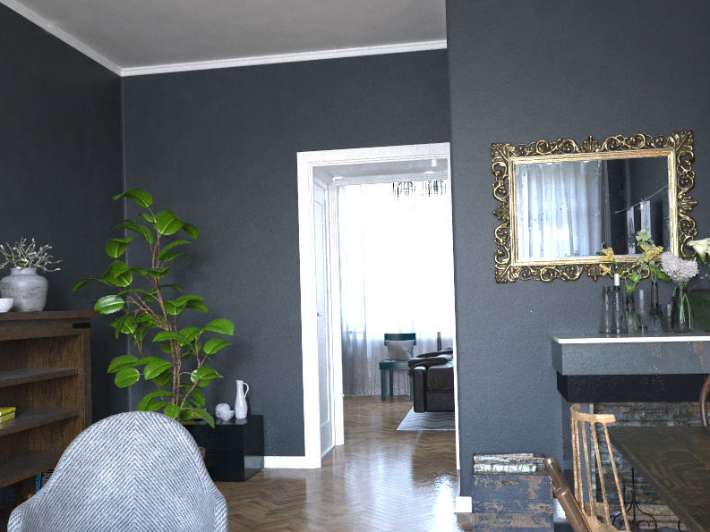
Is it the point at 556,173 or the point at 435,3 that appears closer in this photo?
the point at 556,173

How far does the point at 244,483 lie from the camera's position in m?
5.19

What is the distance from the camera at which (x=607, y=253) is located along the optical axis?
4194mm

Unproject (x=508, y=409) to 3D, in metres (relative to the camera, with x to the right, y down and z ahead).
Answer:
(0.85, 0.79, 4.35)

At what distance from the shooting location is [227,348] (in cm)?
581

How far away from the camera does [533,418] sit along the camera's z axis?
4.33 metres

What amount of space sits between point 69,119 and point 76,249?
86cm

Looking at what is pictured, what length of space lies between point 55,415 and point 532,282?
8.78 feet

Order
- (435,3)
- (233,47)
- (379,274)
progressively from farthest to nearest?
(379,274), (233,47), (435,3)

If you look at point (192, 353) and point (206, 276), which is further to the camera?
point (206, 276)

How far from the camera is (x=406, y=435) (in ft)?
22.8

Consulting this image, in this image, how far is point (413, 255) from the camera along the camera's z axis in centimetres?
1018

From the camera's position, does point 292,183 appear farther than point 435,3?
Yes

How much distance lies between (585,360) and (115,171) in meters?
3.76

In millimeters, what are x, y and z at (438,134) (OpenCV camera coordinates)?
(584, -923, 5633)

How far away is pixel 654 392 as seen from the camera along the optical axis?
3679 millimetres

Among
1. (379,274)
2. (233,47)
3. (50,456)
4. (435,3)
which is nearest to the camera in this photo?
(50,456)

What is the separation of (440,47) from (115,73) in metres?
2.42

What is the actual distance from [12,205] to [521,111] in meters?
2.94

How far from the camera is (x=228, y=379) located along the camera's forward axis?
19.0 feet

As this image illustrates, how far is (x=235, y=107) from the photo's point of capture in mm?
5886

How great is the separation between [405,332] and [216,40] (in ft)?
18.0

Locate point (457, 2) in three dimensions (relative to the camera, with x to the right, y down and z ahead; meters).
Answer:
(0.57, -1.47, 4.50)
